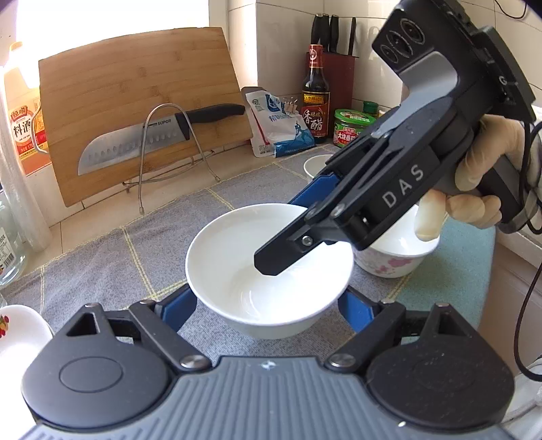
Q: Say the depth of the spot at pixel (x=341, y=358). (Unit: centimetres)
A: approx. 6.1 cm
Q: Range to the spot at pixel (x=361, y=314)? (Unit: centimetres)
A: approx. 10.8 cm
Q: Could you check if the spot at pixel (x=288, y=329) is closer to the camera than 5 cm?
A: no
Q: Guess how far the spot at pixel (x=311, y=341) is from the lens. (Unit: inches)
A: approx. 7.8 in
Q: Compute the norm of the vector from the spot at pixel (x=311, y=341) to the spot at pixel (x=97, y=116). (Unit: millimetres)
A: approx. 403 mm
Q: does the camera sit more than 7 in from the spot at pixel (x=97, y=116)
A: yes
